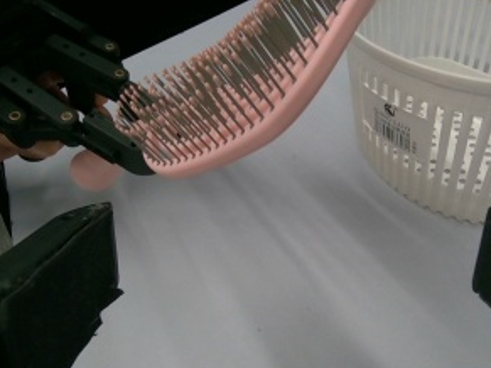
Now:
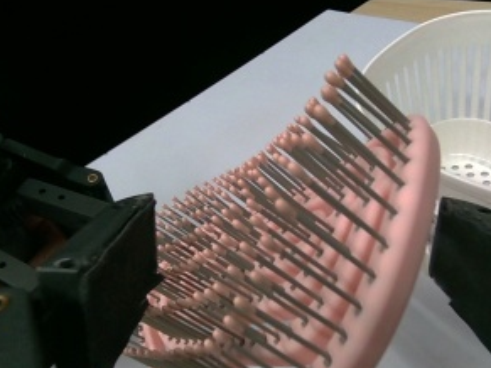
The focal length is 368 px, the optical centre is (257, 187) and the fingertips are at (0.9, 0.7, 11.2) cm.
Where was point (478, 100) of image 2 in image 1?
[446, 47]
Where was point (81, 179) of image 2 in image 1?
[100, 45]
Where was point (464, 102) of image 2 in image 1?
[434, 46]
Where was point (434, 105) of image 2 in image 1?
[409, 44]
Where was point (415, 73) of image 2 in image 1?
[397, 10]
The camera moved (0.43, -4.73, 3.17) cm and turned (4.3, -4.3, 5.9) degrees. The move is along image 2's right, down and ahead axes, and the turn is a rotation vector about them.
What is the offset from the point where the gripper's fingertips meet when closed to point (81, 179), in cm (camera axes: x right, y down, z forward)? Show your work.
Same point in image 1: (100, 45)
Lens distortion: small
Corrected for the turn = (100, 45) rotated by (-4.3, 4.3, -5.9) degrees = (123, 94)
Parallax in y = 94 - 179 = -85 px
Pixels from centre = 94 - 187 = -93 px
Depth = (focal length * move down - pixels from centre * move ahead) / parallax = (368 * (-4.73) - (-93) * 3.17) / (-85) = (-1740.64 - (-294.81)) / (-85) = -1445.83 / (-85) = 17.0 cm
Right of the camera = (x - centre x) * depth / focal length = (81 - 257) * 17.0 / 368 = -8.1 cm
Down from the camera = (y - centre y) * depth / focal length = (179 - 187) * 17.0 / 368 = -0.4 cm
Offset = (right, down, depth) - fingertips = (-8.1, -0.4, 17.0) - (0.9, 0.7, 11.2) = (-9.0, -1.1, 5.8) cm
Would closing now pinch that exact spot? no
